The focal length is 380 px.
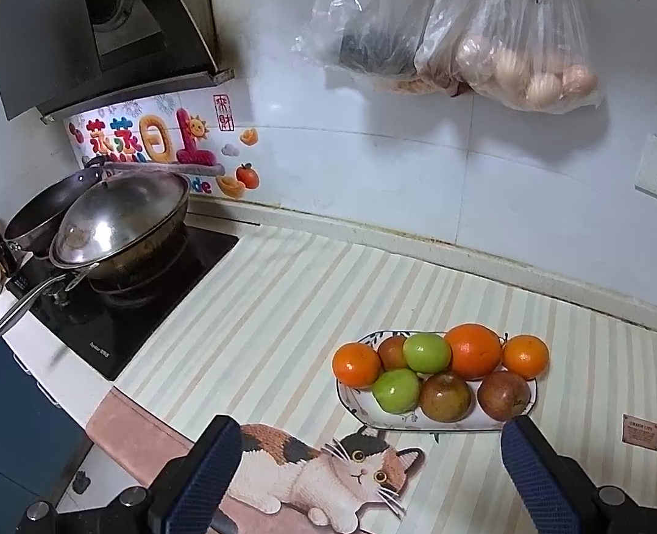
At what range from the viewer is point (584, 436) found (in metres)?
0.39

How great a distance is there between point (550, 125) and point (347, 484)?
556 millimetres

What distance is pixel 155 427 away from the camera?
482 mm

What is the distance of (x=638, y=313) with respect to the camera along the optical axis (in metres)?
0.51

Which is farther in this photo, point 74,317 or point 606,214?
point 74,317

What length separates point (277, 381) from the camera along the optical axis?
52.7cm

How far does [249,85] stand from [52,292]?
24.74 inches

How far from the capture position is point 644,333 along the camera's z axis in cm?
49.8

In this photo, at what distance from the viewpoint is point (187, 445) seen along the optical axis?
18.02 inches

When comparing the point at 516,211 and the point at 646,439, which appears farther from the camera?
the point at 516,211

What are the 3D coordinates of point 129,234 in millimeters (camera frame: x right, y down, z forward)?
(-347, -65, 586)

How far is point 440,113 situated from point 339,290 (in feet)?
1.12

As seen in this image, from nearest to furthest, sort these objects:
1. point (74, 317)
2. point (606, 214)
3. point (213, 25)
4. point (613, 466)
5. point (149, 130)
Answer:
point (613, 466) → point (606, 214) → point (213, 25) → point (74, 317) → point (149, 130)

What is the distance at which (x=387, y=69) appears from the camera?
0.41 meters

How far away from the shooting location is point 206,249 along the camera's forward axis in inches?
31.23

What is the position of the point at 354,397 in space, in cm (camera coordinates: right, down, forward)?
(3.3, 17.4, 47.8)

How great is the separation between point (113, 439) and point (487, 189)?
2.340 ft
